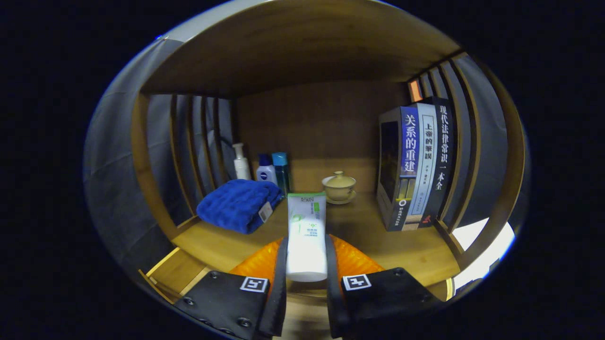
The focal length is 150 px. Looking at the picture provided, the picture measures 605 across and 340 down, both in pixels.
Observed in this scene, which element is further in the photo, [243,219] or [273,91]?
[273,91]

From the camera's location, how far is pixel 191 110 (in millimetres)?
272

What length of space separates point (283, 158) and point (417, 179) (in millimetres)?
315

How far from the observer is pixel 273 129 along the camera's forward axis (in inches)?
17.15

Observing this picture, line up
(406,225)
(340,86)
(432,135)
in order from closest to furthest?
(432,135) → (406,225) → (340,86)

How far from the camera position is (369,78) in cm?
29.8

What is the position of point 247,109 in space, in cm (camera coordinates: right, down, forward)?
(-18.9, -24.5, 42.7)

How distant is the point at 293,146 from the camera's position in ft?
1.450

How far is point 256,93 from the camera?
1.315 ft

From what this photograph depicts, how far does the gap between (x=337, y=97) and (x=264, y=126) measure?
23.4 cm

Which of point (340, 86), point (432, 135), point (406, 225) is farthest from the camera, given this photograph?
point (340, 86)

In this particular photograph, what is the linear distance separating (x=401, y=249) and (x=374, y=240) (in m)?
0.056

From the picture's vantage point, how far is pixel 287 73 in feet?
0.917

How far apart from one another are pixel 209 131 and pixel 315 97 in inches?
12.27

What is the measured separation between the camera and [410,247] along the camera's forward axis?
192 millimetres

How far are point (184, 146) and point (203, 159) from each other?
0.075 meters

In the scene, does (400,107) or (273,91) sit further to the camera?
(273,91)

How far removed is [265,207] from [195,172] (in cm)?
20.5

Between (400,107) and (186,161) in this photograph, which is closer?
(400,107)

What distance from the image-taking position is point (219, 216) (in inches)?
10.84

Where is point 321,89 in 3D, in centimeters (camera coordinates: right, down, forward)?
(4.0, -27.4, 36.0)

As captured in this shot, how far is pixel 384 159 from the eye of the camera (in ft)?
1.008

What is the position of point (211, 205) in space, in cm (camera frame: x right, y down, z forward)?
(-21.8, 7.8, 30.2)
